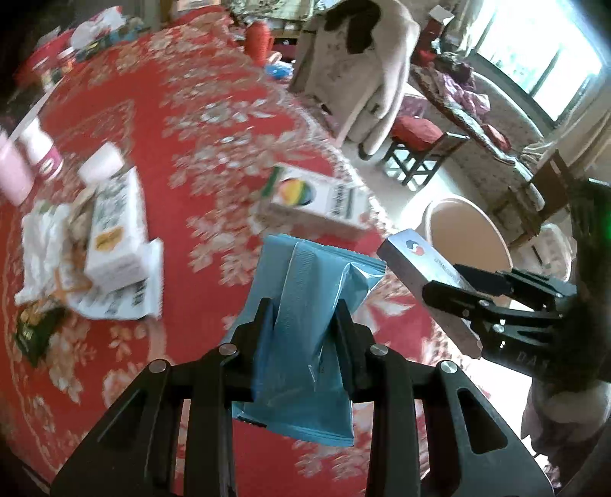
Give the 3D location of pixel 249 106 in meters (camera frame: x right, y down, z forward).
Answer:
(-0.080, -0.223, 0.311)

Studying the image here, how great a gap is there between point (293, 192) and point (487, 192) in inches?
88.29

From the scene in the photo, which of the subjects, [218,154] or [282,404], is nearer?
[282,404]

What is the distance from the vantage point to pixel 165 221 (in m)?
0.203

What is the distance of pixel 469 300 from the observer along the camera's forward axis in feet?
0.384

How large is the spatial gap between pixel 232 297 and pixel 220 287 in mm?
13

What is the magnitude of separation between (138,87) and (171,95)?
127mm

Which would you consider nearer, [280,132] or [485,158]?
[280,132]

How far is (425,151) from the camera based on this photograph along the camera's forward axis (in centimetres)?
114.5

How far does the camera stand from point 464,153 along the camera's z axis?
5.508 feet

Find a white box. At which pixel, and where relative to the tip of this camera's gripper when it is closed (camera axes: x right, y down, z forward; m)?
(115, 229), offset (-0.141, -0.050, 0.007)

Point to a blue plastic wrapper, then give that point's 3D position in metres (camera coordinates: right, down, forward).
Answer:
(306,344), at (0.002, 0.044, 0.104)

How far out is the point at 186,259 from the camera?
0.630 feet

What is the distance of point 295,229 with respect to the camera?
22.5 centimetres

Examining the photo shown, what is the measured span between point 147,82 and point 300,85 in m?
0.754

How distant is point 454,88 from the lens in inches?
61.63

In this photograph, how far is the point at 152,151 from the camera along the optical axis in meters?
0.240

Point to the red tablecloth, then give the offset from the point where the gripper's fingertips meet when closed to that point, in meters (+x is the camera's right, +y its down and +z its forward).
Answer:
(172, 96), offset (-0.227, -0.307, 0.173)

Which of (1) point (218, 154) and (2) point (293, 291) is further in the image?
(1) point (218, 154)

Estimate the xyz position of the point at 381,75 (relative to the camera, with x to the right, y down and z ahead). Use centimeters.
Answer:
(22.2, -48.4, 49.4)

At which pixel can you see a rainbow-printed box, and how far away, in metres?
(313, 199), 0.211 metres
